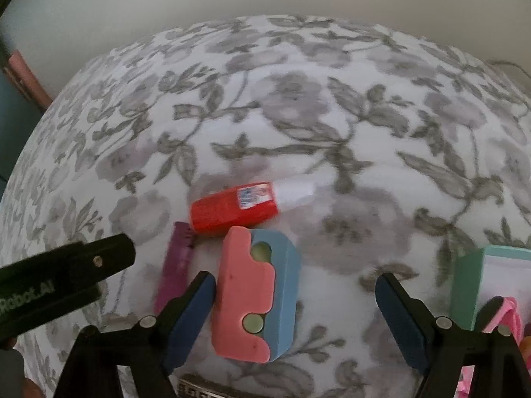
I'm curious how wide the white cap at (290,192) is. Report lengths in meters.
0.018 meters or so.
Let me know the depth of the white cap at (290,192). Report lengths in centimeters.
Somewhere near 13.6 centimeters.
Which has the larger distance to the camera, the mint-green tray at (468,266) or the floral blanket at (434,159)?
Farther: the floral blanket
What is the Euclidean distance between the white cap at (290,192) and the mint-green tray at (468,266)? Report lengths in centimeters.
11.4 centimeters or so.
